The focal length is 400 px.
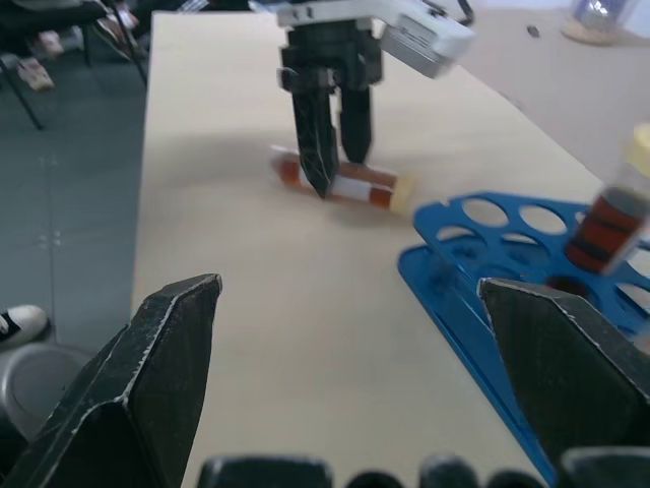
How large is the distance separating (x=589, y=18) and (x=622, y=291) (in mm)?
599

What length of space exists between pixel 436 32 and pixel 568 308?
0.593ft

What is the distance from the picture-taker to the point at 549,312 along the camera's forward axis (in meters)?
0.074

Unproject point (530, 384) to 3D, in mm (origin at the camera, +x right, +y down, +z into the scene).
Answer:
(42, 28, 79)

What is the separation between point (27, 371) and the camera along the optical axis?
33.2cm

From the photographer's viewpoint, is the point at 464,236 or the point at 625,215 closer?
the point at 625,215

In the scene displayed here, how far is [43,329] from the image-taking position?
3.188ft

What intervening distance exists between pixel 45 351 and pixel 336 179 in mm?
296

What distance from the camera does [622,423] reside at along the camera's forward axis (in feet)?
0.192

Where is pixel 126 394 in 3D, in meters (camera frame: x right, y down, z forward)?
(-0.027, 0.021, 0.055)

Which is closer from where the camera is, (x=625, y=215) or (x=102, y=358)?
(x=102, y=358)

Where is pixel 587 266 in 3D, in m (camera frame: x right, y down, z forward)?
(0.145, 0.013, 0.214)

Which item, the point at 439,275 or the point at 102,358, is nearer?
the point at 102,358

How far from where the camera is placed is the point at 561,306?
72 millimetres

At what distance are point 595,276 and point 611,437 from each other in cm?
18.6

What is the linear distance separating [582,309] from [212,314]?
0.250ft

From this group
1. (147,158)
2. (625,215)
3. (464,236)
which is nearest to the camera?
(625,215)

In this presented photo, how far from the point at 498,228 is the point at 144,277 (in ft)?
0.718

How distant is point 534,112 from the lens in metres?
0.454

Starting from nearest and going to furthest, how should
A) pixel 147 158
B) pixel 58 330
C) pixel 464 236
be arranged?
pixel 464 236 → pixel 147 158 → pixel 58 330

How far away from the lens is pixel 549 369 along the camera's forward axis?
0.241 ft

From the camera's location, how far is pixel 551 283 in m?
0.214

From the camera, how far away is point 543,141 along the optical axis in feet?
1.295
